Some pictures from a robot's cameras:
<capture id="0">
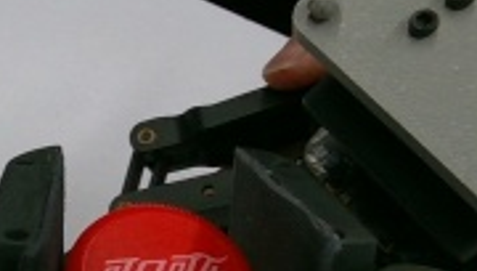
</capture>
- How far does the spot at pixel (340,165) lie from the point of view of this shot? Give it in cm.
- About 14.6 cm.
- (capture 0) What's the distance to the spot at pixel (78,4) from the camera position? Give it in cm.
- About 45.1 cm.
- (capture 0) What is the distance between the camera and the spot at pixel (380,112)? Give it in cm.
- About 11.4 cm.
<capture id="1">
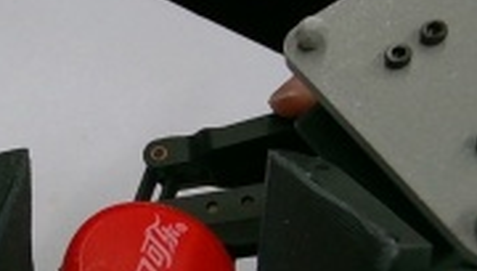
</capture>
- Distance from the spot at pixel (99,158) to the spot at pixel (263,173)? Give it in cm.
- About 21.7 cm.
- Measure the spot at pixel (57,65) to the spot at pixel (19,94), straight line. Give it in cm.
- About 4.5 cm.
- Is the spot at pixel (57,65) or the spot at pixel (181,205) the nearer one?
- The spot at pixel (181,205).
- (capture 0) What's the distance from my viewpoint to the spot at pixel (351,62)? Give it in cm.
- About 11.4 cm.
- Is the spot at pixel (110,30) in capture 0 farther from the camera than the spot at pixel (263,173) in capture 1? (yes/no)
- Yes.
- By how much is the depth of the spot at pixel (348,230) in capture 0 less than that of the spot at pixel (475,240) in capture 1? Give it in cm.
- 2.8 cm.
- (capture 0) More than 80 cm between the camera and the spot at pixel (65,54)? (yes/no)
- No.
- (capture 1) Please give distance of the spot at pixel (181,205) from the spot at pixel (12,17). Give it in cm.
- About 33.5 cm.
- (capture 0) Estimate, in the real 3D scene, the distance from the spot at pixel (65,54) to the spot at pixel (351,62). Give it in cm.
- About 32.9 cm.
